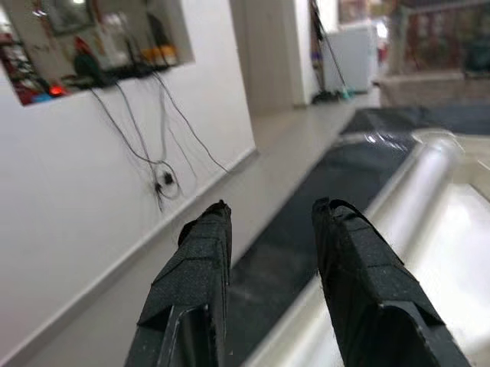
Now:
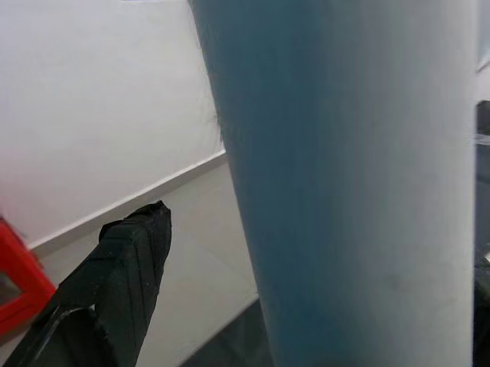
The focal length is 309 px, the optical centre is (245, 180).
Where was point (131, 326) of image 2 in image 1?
on the gripper
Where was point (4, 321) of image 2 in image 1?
out of view
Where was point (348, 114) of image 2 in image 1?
out of view
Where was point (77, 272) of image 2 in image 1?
on the gripper
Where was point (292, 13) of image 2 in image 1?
out of view
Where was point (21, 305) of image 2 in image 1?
out of view
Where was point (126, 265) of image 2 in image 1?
on the gripper
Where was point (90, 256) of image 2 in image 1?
on the gripper
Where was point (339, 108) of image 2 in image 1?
out of view
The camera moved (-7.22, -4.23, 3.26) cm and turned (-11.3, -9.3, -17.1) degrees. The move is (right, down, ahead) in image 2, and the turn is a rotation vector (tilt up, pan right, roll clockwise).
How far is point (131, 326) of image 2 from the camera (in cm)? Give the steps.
Same point in image 1: it moves with the camera, so can't triangulate
Depth ≈ 7.2 cm
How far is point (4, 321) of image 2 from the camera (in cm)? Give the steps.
Same point in image 1: out of view, so can't triangulate
Depth ≈ 84.0 cm
